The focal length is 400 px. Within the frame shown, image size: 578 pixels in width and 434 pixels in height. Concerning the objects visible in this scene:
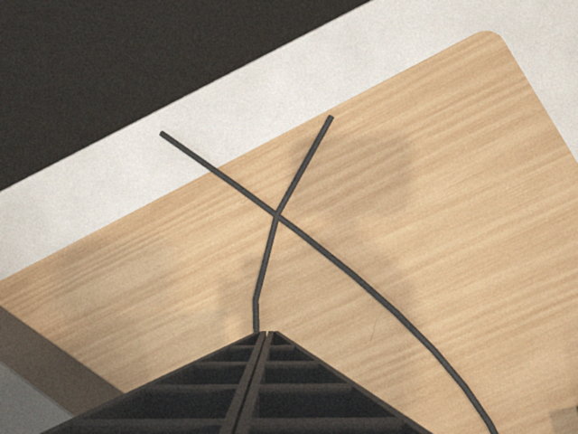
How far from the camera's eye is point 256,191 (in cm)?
23.2

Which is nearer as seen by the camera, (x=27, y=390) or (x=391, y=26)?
(x=27, y=390)

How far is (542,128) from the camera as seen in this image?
0.211 metres

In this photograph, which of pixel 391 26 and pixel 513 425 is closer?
pixel 513 425

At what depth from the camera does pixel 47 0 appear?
54.2cm

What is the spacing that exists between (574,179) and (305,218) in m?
0.142

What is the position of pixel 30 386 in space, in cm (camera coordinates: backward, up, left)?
(-20.1, -8.6, 13.2)

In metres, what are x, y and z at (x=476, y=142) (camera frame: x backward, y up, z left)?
(-0.215, 0.040, -0.102)

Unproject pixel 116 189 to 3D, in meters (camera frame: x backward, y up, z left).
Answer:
(-0.246, 0.017, 0.107)

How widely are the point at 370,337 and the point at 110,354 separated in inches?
6.07

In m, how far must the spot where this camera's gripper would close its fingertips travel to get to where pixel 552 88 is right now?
0.202

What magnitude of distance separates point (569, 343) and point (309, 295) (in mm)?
134

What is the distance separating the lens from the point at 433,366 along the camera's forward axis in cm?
20.9

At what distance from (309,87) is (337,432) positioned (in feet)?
0.660

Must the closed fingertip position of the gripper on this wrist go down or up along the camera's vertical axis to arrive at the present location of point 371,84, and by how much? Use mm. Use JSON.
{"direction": "up", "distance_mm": 124}

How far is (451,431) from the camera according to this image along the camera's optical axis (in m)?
0.206

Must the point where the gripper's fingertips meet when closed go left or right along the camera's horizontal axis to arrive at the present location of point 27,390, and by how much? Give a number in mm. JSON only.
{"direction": "left", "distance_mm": 126}

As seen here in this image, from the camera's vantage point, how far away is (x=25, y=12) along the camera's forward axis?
0.545 meters

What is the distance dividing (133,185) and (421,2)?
0.201 metres

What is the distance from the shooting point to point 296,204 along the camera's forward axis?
228mm

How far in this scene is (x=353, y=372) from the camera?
215mm

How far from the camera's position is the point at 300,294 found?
0.732 ft

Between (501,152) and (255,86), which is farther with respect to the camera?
(255,86)

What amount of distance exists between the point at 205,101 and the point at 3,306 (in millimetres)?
183

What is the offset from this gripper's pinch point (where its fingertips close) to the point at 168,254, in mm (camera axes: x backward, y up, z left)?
(-97, 26, 65)
